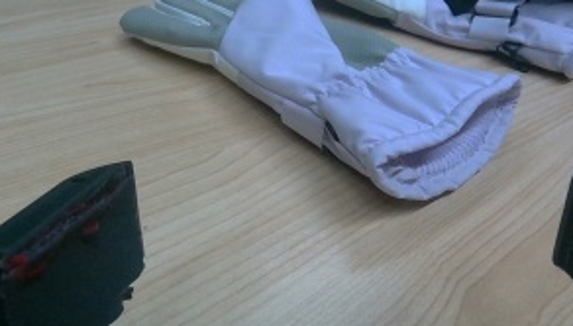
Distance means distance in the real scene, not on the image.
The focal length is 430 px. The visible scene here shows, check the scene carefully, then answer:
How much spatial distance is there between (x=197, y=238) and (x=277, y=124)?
86 mm

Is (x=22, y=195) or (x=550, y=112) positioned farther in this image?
(x=550, y=112)

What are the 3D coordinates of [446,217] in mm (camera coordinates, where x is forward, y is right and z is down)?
(180, 69, 23)

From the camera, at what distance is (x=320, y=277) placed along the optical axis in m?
0.153

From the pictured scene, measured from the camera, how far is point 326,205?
0.183 m

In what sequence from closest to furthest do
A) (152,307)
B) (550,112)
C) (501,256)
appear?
(152,307) → (501,256) → (550,112)

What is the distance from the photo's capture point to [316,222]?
17.4cm

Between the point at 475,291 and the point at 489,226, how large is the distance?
1.44 inches

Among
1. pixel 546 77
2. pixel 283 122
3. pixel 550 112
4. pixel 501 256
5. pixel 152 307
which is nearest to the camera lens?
pixel 152 307

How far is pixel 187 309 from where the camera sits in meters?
0.141

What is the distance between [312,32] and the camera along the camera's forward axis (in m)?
0.227

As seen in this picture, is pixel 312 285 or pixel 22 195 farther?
pixel 22 195

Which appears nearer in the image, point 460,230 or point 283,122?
point 460,230

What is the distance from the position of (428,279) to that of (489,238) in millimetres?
37

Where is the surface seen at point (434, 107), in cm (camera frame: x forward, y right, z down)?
(18.9, 6.7, -2.5)

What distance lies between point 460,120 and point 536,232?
5.7 centimetres

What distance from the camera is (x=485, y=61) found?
0.306m

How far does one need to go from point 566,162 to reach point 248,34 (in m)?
0.183

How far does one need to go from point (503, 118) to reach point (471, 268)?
8.5cm

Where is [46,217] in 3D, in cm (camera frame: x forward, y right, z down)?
(6.6, -3.6, 0.8)

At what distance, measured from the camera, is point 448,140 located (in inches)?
7.19

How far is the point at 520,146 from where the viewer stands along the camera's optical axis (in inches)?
8.82

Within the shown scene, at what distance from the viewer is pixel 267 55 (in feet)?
0.718
